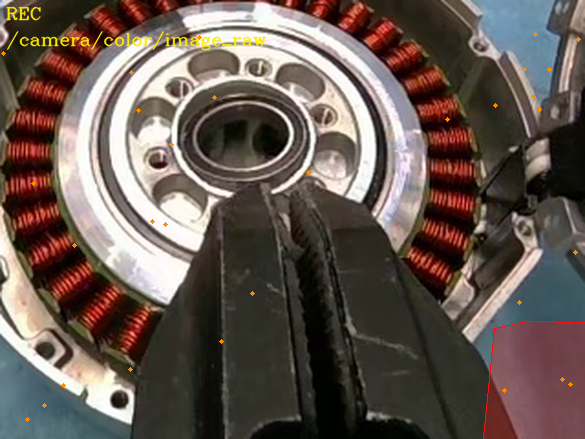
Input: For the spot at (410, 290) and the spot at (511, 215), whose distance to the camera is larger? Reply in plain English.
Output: That would be the spot at (511, 215).
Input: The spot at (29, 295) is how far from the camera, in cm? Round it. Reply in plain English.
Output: About 11 centimeters from the camera.
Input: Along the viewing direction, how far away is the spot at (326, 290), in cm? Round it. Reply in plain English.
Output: It's about 7 centimeters away.
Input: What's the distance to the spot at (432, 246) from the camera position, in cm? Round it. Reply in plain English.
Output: Roughly 12 centimeters from the viewpoint.
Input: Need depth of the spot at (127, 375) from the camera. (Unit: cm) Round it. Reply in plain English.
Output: That's 11 centimeters.
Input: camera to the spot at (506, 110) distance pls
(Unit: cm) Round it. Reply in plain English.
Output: It's 13 centimeters away.
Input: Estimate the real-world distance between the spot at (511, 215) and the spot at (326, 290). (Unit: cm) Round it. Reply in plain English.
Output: 6 centimeters
